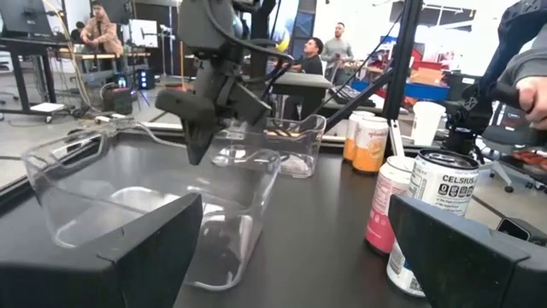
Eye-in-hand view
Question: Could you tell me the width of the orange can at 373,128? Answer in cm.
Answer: about 6.7 cm

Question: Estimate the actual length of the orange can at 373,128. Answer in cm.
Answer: about 12.9 cm

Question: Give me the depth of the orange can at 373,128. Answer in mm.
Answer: about 634 mm

